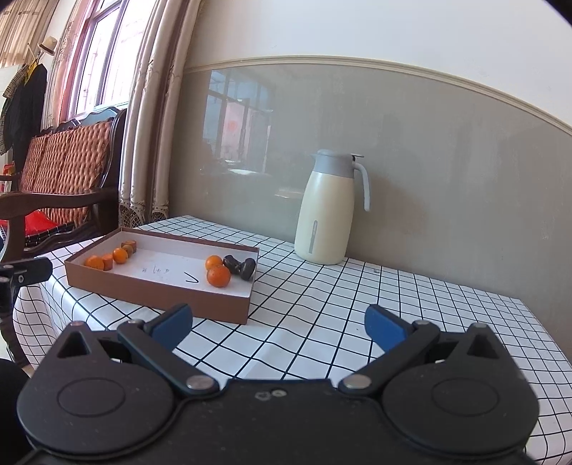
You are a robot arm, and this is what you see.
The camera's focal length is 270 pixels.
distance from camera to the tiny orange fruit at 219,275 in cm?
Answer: 46.1 centimeters
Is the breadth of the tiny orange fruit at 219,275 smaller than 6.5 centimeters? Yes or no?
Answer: yes
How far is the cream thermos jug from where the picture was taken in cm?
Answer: 61.7 centimeters
